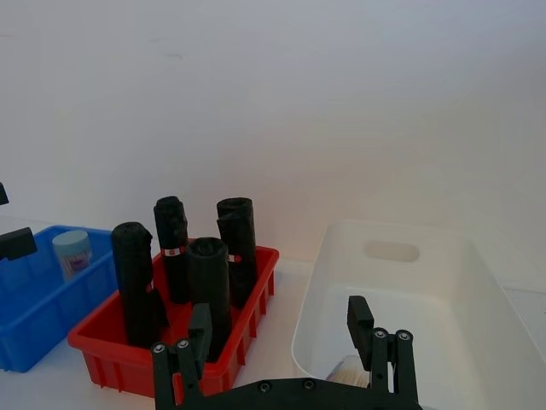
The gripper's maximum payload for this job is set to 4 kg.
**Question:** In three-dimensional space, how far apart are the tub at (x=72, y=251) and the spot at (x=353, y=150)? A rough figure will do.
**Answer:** 0.46 m

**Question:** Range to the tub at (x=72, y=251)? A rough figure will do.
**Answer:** 0.51 m

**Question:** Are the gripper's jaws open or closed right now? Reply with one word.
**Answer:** Open

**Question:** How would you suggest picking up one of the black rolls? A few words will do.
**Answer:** Grip gently around its sides, then lift straight up

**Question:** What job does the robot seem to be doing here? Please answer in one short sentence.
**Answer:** It seems to be sorting or moving items between bins.

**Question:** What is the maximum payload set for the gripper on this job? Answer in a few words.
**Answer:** 4 kg

